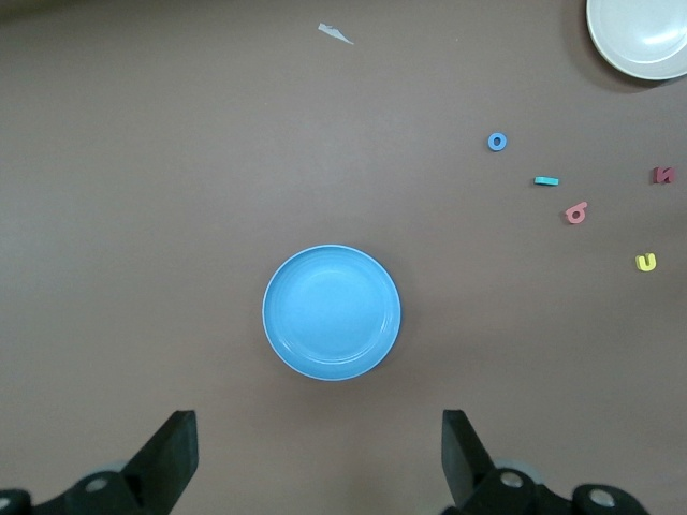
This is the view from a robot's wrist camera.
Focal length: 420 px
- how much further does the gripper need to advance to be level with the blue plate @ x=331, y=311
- 17.5 in.
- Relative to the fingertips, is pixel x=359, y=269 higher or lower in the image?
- Higher.
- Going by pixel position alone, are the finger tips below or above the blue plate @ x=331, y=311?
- Below.
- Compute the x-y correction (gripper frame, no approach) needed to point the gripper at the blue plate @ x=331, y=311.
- 0.5 in to the left; 2.0 in down.
